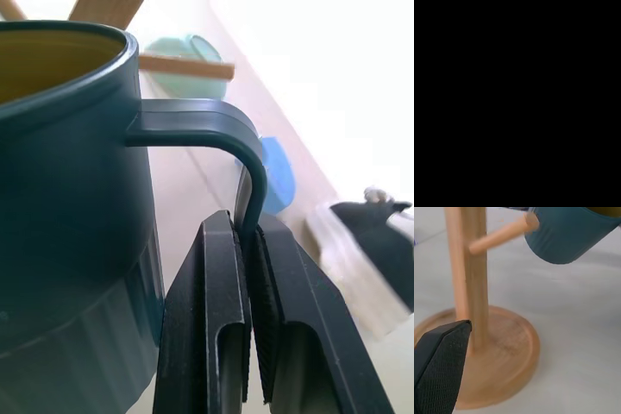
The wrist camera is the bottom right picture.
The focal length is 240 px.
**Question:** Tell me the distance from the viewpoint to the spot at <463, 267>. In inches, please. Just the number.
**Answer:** 6.8

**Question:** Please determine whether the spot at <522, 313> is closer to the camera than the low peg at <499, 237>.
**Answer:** nope

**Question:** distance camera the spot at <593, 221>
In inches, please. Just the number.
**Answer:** 6.5

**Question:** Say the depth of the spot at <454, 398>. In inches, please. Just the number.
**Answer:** 3.2

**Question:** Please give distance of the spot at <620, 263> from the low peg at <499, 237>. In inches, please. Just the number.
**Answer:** 15.0

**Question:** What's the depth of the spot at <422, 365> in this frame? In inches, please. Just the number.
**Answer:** 2.6

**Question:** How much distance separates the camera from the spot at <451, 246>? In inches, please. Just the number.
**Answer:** 6.6

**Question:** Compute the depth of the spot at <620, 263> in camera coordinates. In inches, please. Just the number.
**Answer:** 17.7

